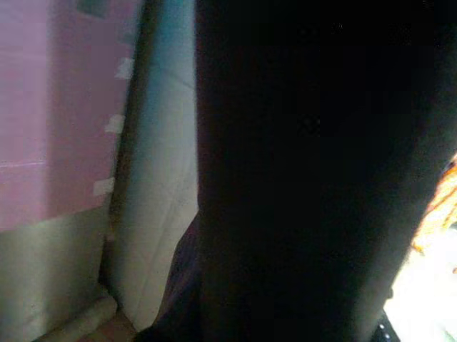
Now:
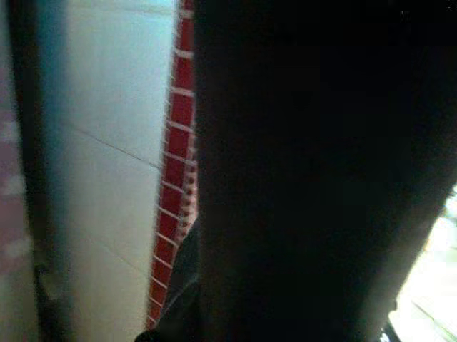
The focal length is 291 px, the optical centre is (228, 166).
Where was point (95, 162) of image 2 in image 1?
hidden
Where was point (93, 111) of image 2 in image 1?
hidden
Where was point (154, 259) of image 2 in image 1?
hidden
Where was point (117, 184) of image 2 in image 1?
hidden
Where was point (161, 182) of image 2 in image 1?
hidden
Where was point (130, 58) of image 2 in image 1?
hidden
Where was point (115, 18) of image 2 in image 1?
out of view
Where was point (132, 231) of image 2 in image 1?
hidden
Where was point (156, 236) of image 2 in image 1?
hidden
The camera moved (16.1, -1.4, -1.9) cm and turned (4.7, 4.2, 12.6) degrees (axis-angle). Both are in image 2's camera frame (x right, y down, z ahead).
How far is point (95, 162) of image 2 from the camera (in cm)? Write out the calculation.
Match in image 1: hidden, so can't triangulate
Depth ≈ 53.8 cm
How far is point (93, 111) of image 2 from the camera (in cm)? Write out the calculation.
Match in image 1: hidden, so can't triangulate
Depth ≈ 50.6 cm
